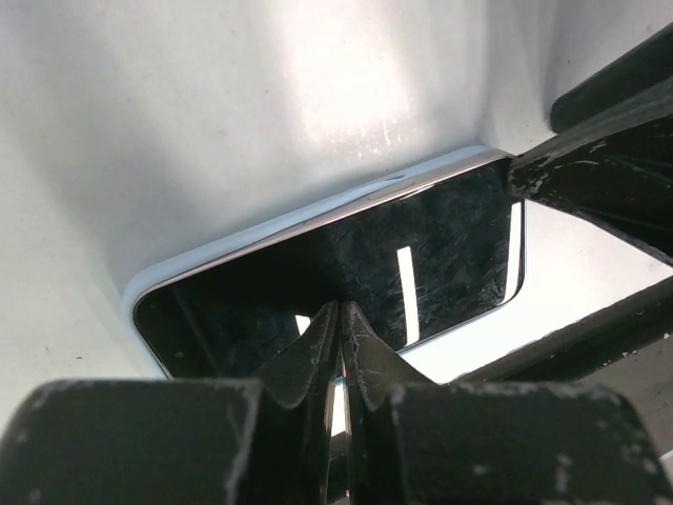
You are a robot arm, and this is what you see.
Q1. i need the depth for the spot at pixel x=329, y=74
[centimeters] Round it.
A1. about 13 centimeters

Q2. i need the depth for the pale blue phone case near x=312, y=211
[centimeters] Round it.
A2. about 14 centimeters

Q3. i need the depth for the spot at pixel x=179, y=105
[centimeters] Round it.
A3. about 12 centimeters

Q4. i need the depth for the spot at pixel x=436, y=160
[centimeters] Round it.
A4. about 16 centimeters

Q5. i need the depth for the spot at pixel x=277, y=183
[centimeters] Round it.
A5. about 14 centimeters

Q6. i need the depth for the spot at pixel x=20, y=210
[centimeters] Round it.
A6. about 12 centimeters

